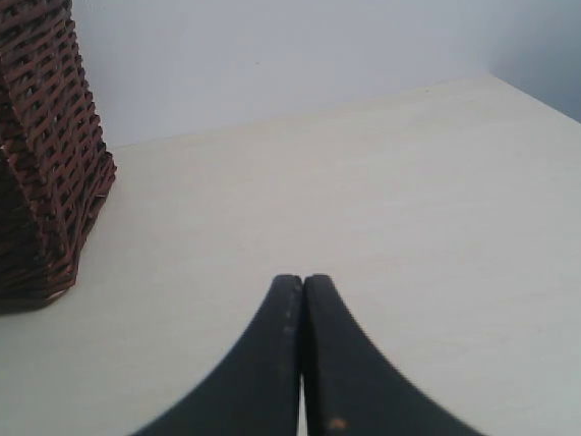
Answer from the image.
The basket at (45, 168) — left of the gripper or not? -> yep
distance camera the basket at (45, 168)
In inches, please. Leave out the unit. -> 14.9
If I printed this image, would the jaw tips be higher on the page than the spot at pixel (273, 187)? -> nope
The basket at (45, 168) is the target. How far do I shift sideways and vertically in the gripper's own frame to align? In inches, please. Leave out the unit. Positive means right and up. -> -7.4, -2.2
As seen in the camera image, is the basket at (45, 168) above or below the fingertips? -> above
